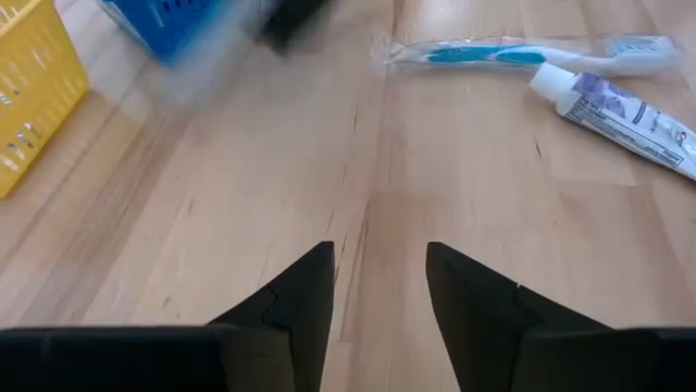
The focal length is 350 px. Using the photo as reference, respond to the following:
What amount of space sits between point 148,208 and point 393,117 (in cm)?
14.0

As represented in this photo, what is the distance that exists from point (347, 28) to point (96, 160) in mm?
182

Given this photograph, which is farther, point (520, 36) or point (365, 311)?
point (520, 36)

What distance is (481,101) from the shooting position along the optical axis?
0.691 ft

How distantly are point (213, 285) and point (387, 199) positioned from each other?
0.09 meters

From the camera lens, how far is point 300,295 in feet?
0.23

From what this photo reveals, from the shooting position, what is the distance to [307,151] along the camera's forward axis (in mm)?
193

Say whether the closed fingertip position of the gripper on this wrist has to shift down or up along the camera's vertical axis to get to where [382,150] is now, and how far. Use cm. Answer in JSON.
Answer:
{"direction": "up", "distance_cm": 4.5}

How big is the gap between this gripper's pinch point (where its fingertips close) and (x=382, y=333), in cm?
4.8

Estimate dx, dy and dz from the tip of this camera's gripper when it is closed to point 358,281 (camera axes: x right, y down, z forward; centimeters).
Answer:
(-0.7, 1.7, 4.4)

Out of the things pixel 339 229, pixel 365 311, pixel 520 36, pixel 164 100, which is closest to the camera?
pixel 365 311

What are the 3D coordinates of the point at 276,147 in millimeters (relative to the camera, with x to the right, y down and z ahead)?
(-41, -29, 195)

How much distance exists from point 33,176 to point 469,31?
284 mm

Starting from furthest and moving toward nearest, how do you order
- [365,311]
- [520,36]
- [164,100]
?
[520,36] > [164,100] > [365,311]

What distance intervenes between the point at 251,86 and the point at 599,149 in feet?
0.67

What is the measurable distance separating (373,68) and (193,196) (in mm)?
137

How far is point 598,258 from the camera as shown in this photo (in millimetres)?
157

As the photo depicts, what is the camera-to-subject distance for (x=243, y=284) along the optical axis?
0.15 metres

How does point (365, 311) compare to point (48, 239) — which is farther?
point (48, 239)

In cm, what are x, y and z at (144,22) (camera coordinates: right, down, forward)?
(-11.6, -9.9, 19.6)

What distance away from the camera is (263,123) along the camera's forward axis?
8.05 inches

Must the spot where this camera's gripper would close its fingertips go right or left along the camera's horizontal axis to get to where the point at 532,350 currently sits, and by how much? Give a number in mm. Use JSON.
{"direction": "right", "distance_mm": 18}

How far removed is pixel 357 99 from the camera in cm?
21.4

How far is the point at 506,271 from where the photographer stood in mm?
154

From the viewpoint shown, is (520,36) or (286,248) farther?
(520,36)

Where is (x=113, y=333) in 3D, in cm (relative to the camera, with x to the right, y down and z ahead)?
(-2.4, 1.4, 3.6)

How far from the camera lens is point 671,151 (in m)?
0.17
